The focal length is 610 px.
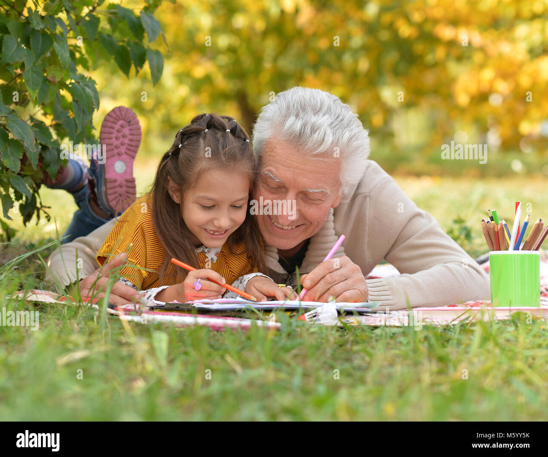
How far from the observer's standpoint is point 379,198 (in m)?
3.13

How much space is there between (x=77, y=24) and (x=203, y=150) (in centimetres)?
95

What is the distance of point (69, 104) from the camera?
10.8ft

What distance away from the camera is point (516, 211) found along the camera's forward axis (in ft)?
8.29

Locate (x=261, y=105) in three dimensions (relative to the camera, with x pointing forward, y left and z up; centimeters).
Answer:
(1096, 23, 221)

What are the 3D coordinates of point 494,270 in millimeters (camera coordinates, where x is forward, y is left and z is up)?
(2551, -919, -174)

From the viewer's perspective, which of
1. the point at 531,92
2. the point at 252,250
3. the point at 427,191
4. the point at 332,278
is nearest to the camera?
the point at 332,278

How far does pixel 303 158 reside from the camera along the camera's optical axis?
2.68 m

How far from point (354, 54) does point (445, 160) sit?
181 inches

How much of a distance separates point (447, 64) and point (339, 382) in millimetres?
10186

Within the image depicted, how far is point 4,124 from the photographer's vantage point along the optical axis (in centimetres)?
278

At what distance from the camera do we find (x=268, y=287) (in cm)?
256

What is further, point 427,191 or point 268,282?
point 427,191

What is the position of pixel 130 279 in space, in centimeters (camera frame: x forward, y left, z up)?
(260, 61, -22)

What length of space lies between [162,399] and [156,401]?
0.02 metres

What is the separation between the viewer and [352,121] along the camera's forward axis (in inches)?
113

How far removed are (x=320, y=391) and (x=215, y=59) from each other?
9.61 meters

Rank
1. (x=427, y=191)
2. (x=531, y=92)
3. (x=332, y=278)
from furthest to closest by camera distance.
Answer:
(x=531, y=92) → (x=427, y=191) → (x=332, y=278)

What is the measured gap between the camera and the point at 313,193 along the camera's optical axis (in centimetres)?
271

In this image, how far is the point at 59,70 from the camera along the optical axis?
105 inches

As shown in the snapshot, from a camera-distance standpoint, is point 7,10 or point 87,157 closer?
point 7,10

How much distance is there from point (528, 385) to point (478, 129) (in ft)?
49.5

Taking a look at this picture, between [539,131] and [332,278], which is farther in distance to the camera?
[539,131]
